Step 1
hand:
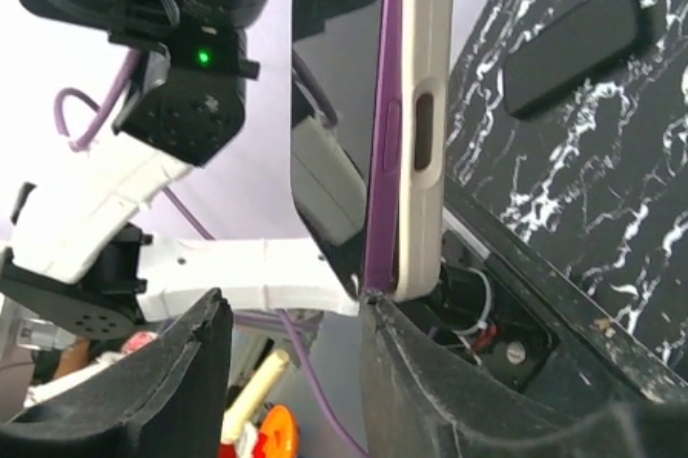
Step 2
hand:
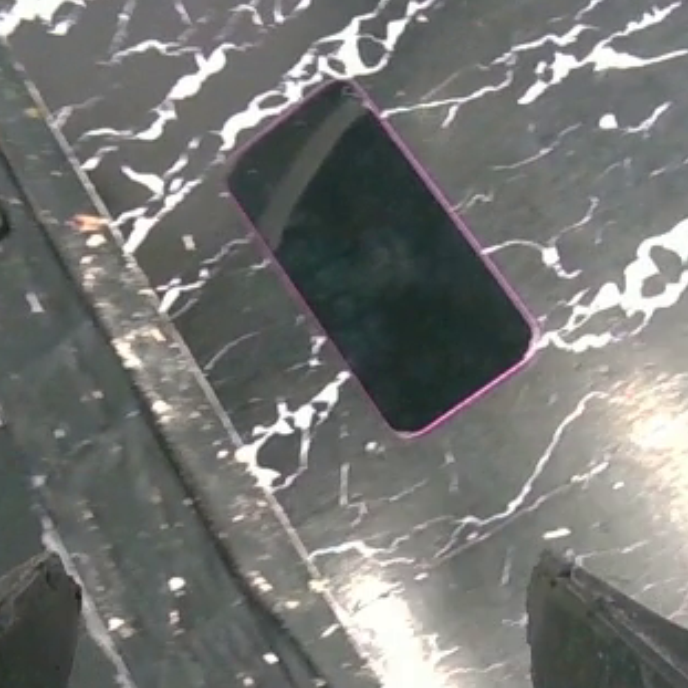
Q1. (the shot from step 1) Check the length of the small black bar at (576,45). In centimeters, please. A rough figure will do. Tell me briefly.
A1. At full length, the small black bar at (576,45) measures close to 16cm.

